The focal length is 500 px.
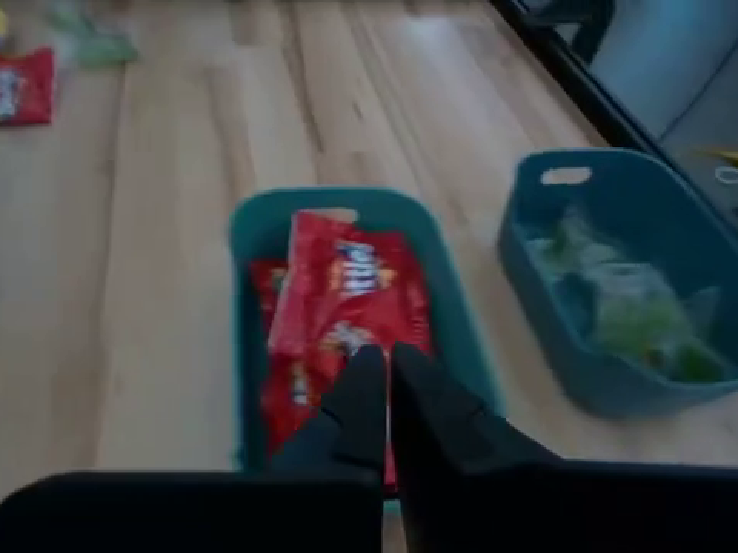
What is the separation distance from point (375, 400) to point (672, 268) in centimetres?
29.0

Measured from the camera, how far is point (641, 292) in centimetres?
27.9

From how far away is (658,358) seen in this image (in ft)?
0.815

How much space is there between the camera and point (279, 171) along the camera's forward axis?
1.136 ft

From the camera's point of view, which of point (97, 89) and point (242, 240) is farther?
point (97, 89)

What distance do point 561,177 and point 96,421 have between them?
30.2 cm

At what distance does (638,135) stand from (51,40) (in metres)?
0.492

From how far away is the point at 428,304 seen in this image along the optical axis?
248 millimetres

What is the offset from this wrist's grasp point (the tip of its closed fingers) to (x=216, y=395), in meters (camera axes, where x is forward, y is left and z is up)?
(0.130, 0.077, -0.040)

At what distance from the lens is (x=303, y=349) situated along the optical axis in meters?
0.218

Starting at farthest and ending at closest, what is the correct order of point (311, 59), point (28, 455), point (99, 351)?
point (311, 59) → point (99, 351) → point (28, 455)

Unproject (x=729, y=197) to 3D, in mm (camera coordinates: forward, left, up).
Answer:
(1823, -1238, 273)

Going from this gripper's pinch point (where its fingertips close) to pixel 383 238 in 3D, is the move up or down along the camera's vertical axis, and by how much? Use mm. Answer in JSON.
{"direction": "up", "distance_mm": 39}

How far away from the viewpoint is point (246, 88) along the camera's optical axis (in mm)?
401

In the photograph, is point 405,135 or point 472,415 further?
point 405,135

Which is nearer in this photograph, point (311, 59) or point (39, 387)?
point (39, 387)

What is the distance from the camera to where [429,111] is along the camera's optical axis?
1.376 ft

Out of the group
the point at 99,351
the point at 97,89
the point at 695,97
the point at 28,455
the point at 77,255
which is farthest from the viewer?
the point at 695,97

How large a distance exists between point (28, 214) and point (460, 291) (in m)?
0.260

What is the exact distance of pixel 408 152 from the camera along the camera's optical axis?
38.2cm

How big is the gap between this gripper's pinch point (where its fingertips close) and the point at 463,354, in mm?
119

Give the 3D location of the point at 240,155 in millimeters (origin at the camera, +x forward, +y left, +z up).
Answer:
(350, 92, 86)

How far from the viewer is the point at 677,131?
81.28 inches

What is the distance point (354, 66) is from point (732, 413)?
0.372 m

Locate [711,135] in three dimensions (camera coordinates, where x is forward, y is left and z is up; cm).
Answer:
(207.4, -134.0, 55.4)

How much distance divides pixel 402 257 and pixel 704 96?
2578 millimetres

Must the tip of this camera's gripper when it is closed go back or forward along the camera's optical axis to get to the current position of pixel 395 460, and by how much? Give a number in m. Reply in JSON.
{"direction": "back", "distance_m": 0.022}
